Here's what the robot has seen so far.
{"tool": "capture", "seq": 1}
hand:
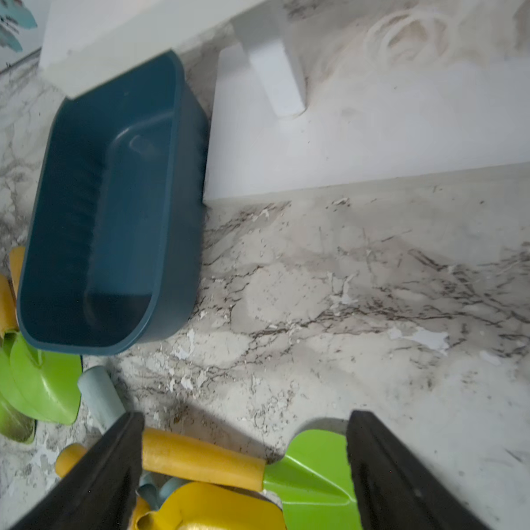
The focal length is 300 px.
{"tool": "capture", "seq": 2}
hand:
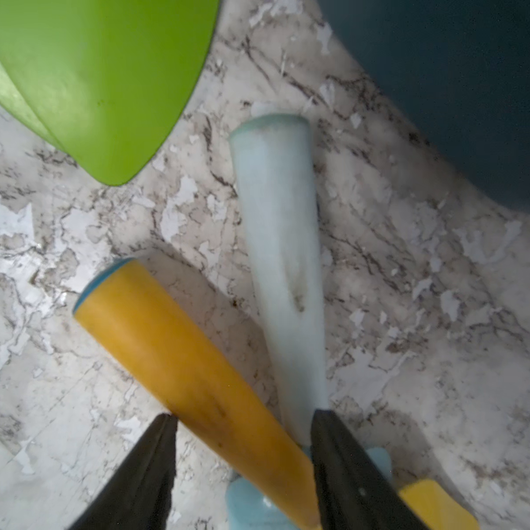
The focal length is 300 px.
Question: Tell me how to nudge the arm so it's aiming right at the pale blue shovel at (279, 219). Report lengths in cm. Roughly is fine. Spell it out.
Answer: right one centimetre, up six centimetres

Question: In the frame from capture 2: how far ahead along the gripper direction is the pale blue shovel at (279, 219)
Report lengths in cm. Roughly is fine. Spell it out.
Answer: three centimetres

